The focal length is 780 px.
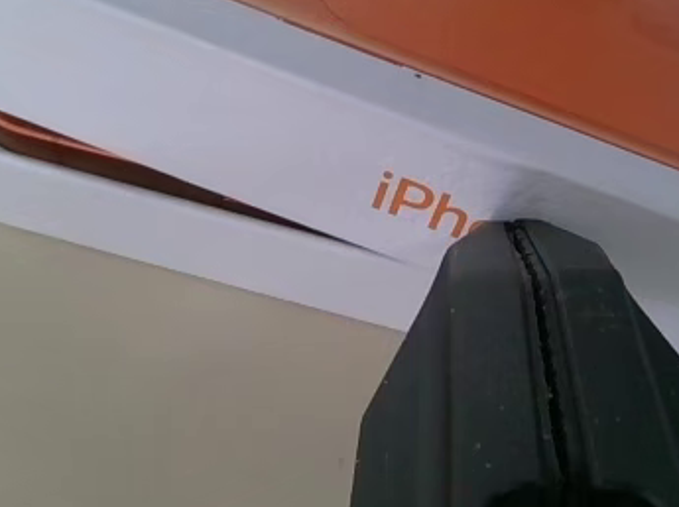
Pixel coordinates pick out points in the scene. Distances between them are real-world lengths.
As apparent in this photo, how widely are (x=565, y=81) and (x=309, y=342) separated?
6.0 centimetres

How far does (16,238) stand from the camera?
0.454ft

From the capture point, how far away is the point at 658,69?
109mm

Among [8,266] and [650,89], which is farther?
[8,266]

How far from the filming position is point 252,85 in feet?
0.311

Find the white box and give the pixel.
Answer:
(107, 207)

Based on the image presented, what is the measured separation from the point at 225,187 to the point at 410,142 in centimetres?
2.9

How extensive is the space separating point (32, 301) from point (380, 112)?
7.2 centimetres

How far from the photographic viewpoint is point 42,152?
12.6 cm

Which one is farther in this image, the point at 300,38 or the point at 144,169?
the point at 144,169

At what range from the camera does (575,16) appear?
113 millimetres

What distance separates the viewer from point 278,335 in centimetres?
13.2

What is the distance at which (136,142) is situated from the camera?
0.109m

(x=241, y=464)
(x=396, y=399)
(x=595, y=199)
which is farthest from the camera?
(x=241, y=464)

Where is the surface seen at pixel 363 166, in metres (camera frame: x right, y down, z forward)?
(0.003, -0.011, 0.099)

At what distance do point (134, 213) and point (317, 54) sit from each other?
47mm

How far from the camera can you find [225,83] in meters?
0.096

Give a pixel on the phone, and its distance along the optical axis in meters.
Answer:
(30, 130), 0.122 meters

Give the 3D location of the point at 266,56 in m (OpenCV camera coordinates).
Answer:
(-0.009, -0.024, 0.093)
